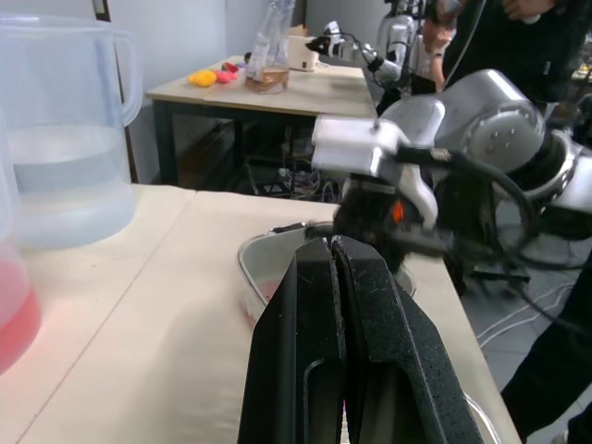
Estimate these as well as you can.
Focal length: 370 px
What is the true 3D distance from the point at (140, 370) to the point at (143, 205)? Give it in centimeters. Digits only. Answer: 31.8
What is the true 3D distance from the point at (131, 256) to the point at (7, 212)? Give it in centimeters. Digits only. Answer: 20.1
What is the true 3D distance from the point at (256, 300) to the point at (106, 45)? Give it in centimeters. Digits only. Answer: 36.0
